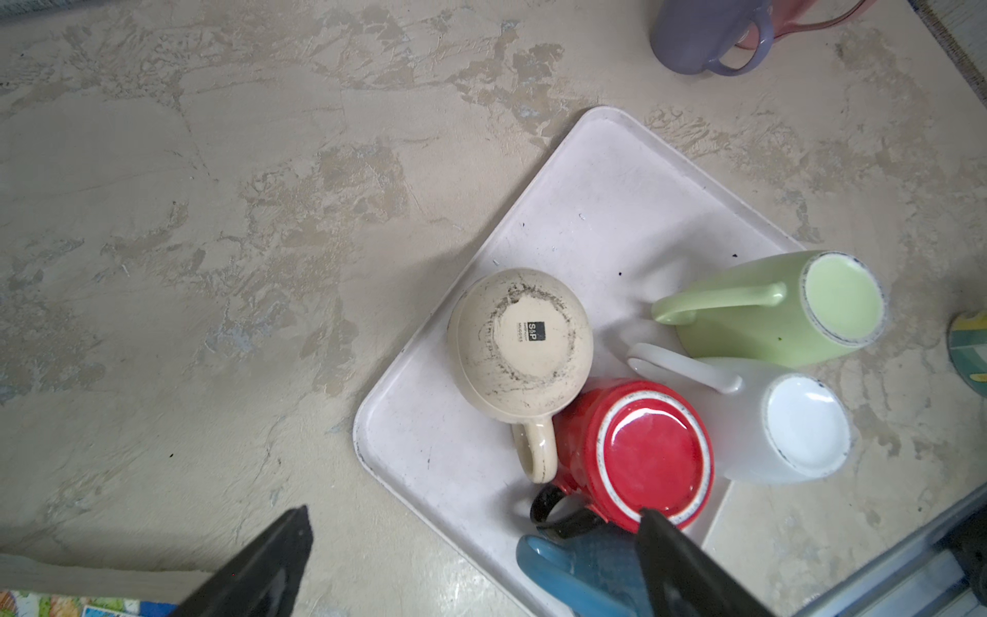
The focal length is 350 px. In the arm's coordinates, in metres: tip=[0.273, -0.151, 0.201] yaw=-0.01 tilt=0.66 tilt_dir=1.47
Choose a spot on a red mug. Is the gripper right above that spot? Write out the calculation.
Red mug: pixel (652, 454)
Going straight down, the gripper lands at: (454, 413)
Offset right in the image ~ 0.114 m
Offset up in the image ~ -0.014 m
Image right, in the arm's axes = (cos(yaw), sin(yaw)) = (cos(-0.01), sin(-0.01)) = (1.000, -0.010)
Image up, in the arm's axes = (-sin(yaw), cos(yaw)) = (0.010, 1.000)
Move = offset right * image right + offset up * image up = 0.114 * (1.000, -0.010) + (-0.014) * (0.010, 1.000) = (0.114, -0.015) m
New position = tip + move = (0.273, -0.151) + (0.114, -0.015) = (0.387, -0.166) m
Distance to move = sqrt(0.114**2 + (-0.015)**2) = 0.115 m
Lined up (within 0.02 m)? 0.115 >= 0.02, so no
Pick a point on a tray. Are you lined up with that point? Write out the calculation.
Tray: pixel (615, 203)
Going straight down, the gripper lands at: (454, 413)
Offset right in the image ~ 0.154 m
Offset up in the image ~ 0.178 m
Image right, in the arm's axes = (cos(yaw), sin(yaw)) = (cos(-0.01), sin(-0.01)) = (1.000, -0.010)
Image up, in the arm's axes = (-sin(yaw), cos(yaw)) = (0.010, 1.000)
Move = offset right * image right + offset up * image up = 0.154 * (1.000, -0.010) + 0.178 * (0.010, 1.000) = (0.156, 0.176) m
New position = tip + move = (0.273, -0.151) + (0.156, 0.176) = (0.429, 0.025) m
Distance to move = sqrt(0.156**2 + 0.176**2) = 0.235 m
Lined up (within 0.02 m)? 0.235 >= 0.02, so no
